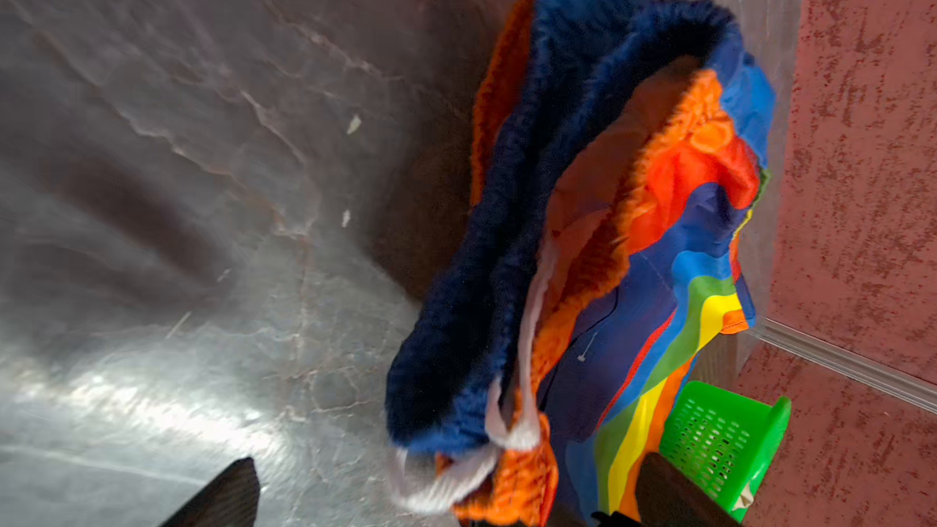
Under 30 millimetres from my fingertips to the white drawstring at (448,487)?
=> Yes.
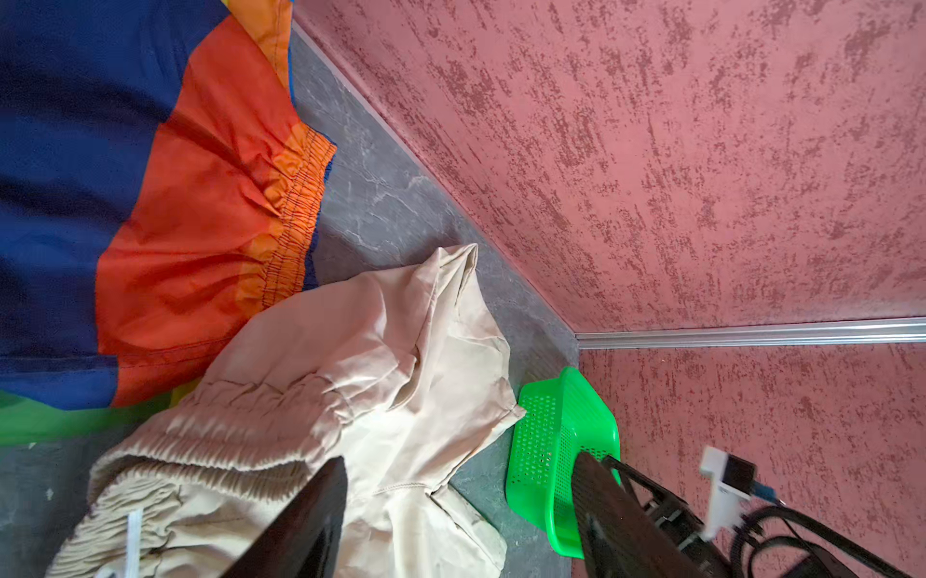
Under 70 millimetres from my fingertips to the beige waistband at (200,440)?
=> No.
